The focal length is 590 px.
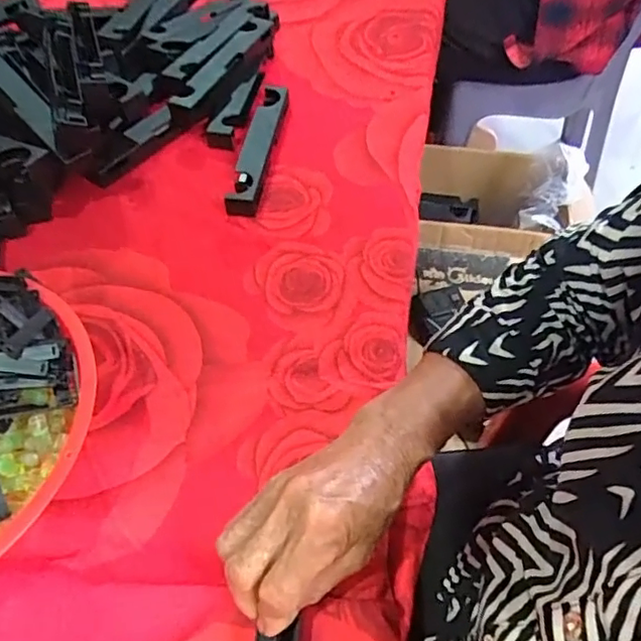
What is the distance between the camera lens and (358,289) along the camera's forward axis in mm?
546

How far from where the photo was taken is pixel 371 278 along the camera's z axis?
21.61 inches

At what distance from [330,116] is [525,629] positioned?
0.568 metres

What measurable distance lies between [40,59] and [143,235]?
0.750 feet

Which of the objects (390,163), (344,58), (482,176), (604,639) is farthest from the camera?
(482,176)

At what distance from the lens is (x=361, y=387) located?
47.1 cm

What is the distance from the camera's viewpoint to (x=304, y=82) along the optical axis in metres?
0.735

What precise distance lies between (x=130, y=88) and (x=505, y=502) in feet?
1.759

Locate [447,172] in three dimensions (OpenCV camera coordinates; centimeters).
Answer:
(24.6, -28.5, 114.2)

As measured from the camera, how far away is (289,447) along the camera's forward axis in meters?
0.442

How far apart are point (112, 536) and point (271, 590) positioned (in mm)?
156

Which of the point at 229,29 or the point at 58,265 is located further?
the point at 229,29

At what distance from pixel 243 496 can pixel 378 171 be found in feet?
1.269

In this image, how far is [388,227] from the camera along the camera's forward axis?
591 millimetres

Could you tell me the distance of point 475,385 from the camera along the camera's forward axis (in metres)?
0.375

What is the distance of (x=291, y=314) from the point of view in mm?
524

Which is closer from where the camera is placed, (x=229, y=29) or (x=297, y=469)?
(x=297, y=469)

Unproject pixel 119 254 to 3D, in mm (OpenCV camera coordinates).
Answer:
(-194, -64, 570)

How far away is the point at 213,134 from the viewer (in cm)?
66.1

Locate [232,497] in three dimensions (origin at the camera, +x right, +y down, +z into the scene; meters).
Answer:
(-0.062, 0.125, 0.418)

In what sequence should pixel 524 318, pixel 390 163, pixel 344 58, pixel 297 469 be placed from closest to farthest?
1. pixel 297 469
2. pixel 524 318
3. pixel 390 163
4. pixel 344 58

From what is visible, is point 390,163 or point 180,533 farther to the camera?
point 390,163

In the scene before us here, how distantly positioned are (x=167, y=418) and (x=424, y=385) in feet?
0.650
